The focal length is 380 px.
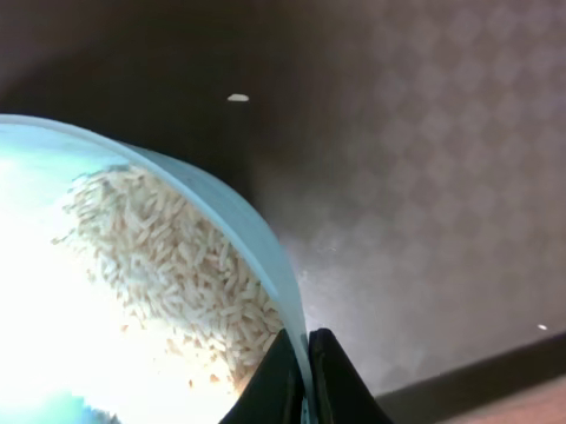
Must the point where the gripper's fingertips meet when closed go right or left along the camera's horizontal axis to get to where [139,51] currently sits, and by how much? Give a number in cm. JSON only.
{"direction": "left", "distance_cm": 5.2}

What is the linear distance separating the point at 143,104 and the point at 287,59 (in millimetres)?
53

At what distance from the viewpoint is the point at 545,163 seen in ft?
0.536

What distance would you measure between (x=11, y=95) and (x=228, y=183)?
7.5 cm

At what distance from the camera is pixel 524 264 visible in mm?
169

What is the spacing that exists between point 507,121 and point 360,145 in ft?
0.220

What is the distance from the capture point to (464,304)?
167mm

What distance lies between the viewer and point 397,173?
0.502 ft

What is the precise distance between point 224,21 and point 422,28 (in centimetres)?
7.6

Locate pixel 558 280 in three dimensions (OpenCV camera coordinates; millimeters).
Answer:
(130, 33, 174)

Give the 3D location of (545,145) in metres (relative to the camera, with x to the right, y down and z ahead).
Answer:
(0.116, -0.029, 0.162)

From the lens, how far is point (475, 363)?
172mm

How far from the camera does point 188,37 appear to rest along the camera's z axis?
0.133m

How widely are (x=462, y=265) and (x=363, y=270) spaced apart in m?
0.046

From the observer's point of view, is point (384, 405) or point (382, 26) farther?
point (384, 405)

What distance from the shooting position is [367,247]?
15.5cm

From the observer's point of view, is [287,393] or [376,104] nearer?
[287,393]

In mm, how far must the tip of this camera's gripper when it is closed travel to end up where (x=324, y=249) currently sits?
62

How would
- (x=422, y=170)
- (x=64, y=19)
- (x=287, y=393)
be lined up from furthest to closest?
1. (x=422, y=170)
2. (x=64, y=19)
3. (x=287, y=393)

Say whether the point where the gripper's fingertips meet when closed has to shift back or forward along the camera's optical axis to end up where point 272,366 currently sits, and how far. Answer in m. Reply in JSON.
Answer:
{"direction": "back", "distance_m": 0.022}

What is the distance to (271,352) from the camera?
0.079 m

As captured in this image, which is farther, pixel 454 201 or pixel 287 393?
pixel 454 201

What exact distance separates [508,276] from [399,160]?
0.252 feet

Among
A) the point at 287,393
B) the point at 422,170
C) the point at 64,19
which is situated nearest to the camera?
the point at 287,393

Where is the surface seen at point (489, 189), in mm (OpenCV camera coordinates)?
(89, -10, 161)

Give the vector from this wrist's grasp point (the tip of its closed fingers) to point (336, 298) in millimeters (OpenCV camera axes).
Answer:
(18, 2, 61)

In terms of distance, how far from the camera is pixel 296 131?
14.4 centimetres
